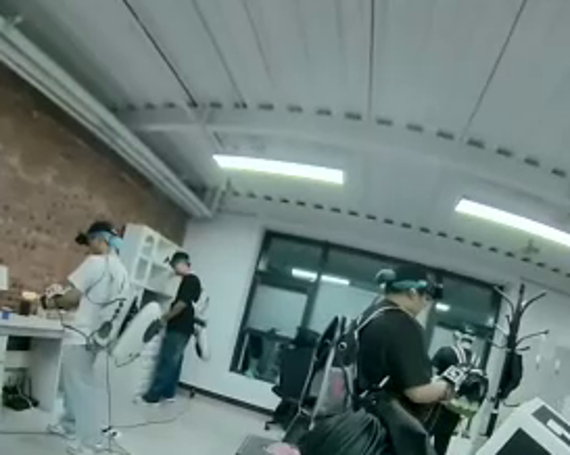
the spot at pixel column 214, row 249 depth value ... 16 feet.
depth at the spot at pixel column 307, row 286 ... 14 feet.
depth reading for the spot at pixel column 270, row 370 ... 13 feet.
the spot at pixel column 188, row 418 range from camera ... 9 feet.
